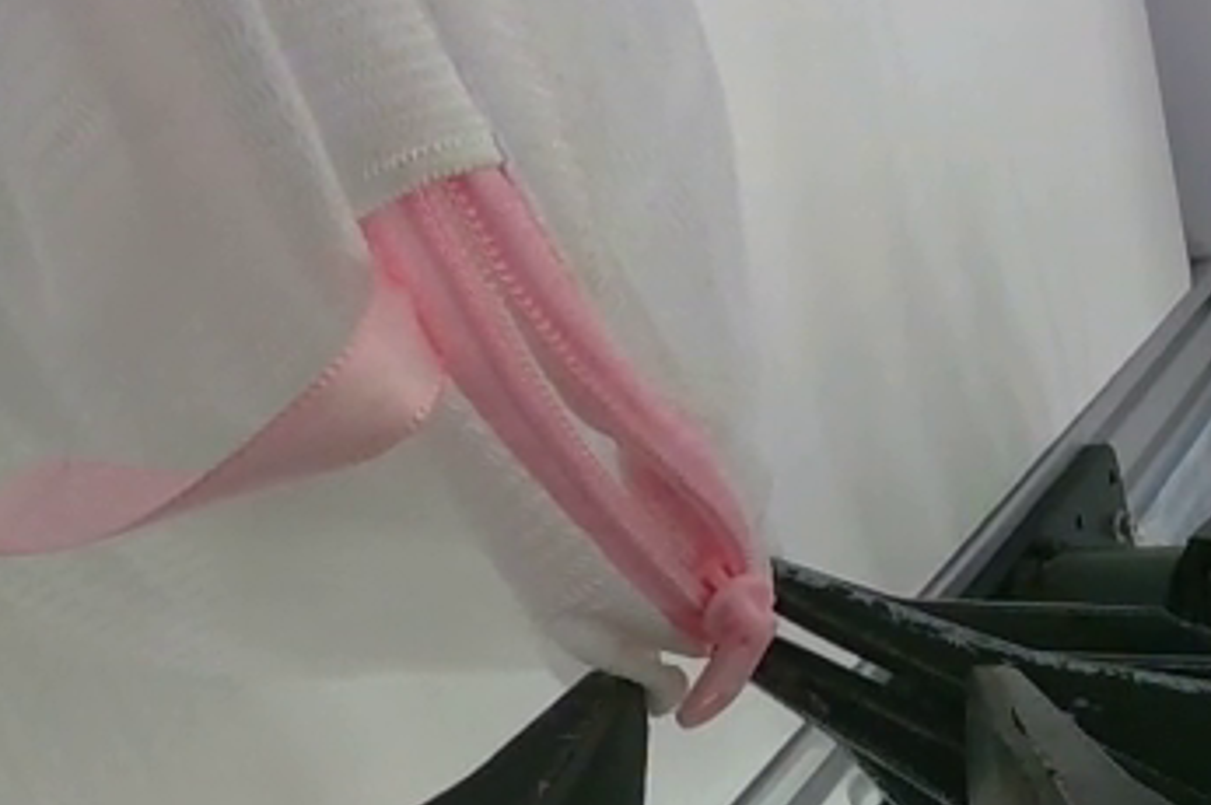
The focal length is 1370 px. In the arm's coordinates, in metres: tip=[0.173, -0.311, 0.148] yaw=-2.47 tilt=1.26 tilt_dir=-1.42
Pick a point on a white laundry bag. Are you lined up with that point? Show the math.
White laundry bag: at (187, 85)
Where the gripper would land, going straight down: (122, 691)
Offset right in the picture ≈ -0.064 m, after correcting for the viewing angle (in raw pixels, the point is right of the landing spot)
Offset up in the picture ≈ 0.052 m
Picture right, in the arm's axes = (cos(yaw), sin(yaw)) = (cos(-2.47), sin(-2.47)) = (-0.783, -0.622)
Picture up, in the arm's axes = (-sin(yaw), cos(yaw)) = (0.622, -0.783)
Move = offset right · picture right + offset up · picture up = -0.064 · (-0.783, -0.622) + 0.052 · (0.622, -0.783) = (0.082, -0.001) m
New position = tip + move = (0.173, -0.311) + (0.082, -0.001) = (0.255, -0.312) m
Length of the move = √(0.082² + (-0.001)²) = 0.082 m
Lined up (within 0.02 m)? 0.082 ≥ 0.02, so no
